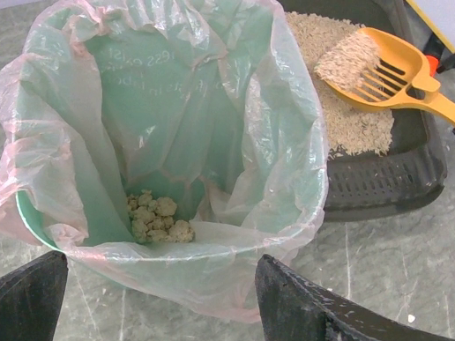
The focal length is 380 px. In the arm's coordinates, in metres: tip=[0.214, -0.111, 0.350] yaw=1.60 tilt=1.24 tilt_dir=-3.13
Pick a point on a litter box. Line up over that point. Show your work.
Litter box: pixel (382, 185)
Where the gripper would land: (156, 295)
Error right in the image ~ 0.267 m
Error up in the image ~ 0.153 m
Image right, in the arm's axes = (cos(yaw), sin(yaw)) = (cos(1.60), sin(1.60)) = (-0.029, 1.000)
Image up, in the arm's axes = (-sin(yaw), cos(yaw)) = (-1.000, -0.029)
Move = error right * image right + error up * image up = 0.267 * (-0.029, 1.000) + 0.153 * (-1.000, -0.029) = (-0.161, 0.263) m
Target = tip + move = (0.214, -0.111) + (-0.161, 0.263) = (0.053, 0.152) m
Distance to move = sqrt((-0.161)**2 + 0.263**2) = 0.308 m
Lined up before the move (within 0.02 m)? 0.308 >= 0.02, so no
